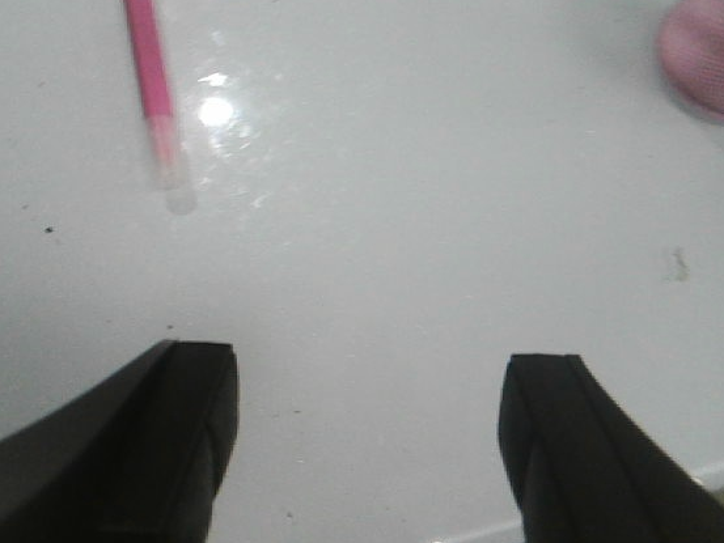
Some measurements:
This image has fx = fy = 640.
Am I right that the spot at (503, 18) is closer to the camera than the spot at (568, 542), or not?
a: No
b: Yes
a
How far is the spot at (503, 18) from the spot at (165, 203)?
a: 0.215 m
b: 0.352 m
a
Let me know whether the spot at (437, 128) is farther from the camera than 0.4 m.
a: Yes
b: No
b
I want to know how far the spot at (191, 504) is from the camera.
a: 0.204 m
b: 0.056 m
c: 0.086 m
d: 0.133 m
c
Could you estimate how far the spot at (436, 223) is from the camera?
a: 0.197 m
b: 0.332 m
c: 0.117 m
b
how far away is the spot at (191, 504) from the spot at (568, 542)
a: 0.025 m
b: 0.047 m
b
